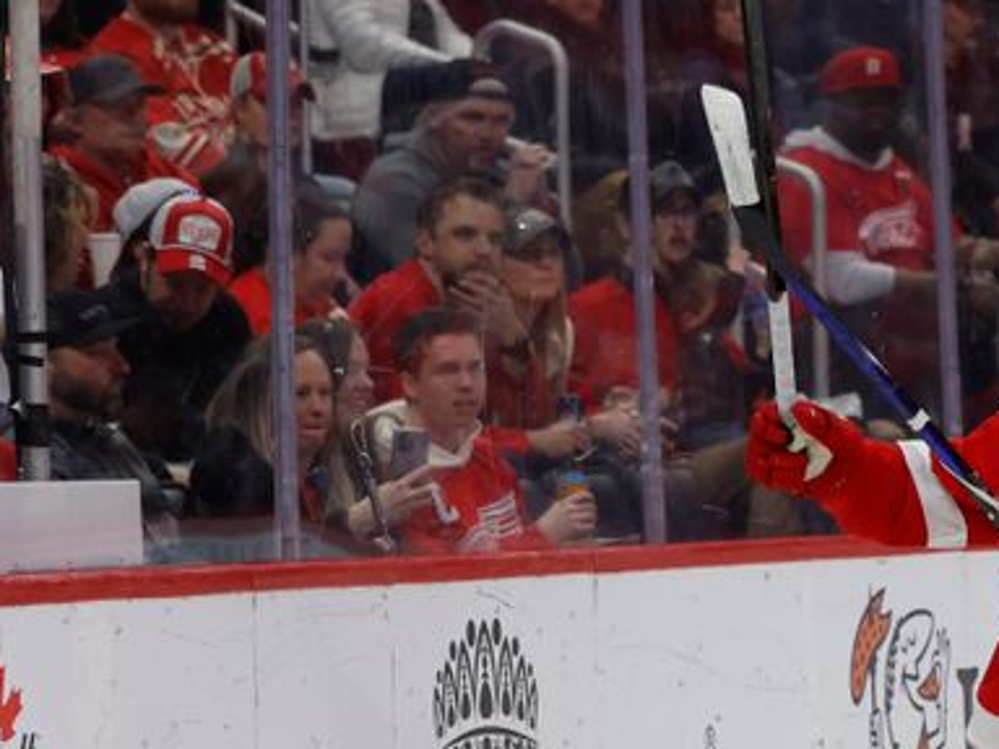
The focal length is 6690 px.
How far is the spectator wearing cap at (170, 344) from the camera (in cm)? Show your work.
Opposite edges: (160, 203), (191, 459)
Real size ≈ 35.9 cm
Apparent size = √((191 − 160)² + (459 − 203)²) = 258 px
Depth = focal length × real size ÷ apparent size = 6690 × 35.9 ÷ 258 = 930.9 cm
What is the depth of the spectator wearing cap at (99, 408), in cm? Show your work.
Opposite edges: (73, 289), (152, 560)
Real size ≈ 38.0 cm
Apparent size = √((152 − 73)² + (560 − 289)²) = 282 px
Depth = focal length × real size ÷ apparent size = 6690 × 38.0 ÷ 282 = 901.5 cm
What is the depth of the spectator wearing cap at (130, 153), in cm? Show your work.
Opposite edges: (108, 54), (100, 227)
Real size ≈ 23.6 cm
Apparent size = √((108 − 100)² + (227 − 54)²) = 173 px
Depth = focal length × real size ÷ apparent size = 6690 × 23.6 ÷ 173 = 912.6 cm
